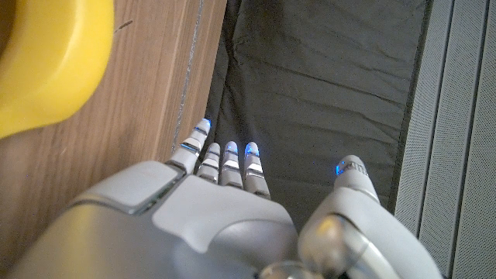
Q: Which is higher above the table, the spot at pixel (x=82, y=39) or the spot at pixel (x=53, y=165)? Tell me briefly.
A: It's the spot at pixel (x=82, y=39).
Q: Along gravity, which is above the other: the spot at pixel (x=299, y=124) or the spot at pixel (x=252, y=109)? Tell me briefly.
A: It's the spot at pixel (x=299, y=124).
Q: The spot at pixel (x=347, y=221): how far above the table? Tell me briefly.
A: Its height is 15.3 centimetres.
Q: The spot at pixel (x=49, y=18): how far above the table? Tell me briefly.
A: Its height is 2.1 centimetres.
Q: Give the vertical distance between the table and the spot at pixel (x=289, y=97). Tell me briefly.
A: It's 29.2 centimetres up.
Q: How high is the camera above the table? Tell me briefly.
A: The camera is at 11.7 centimetres.
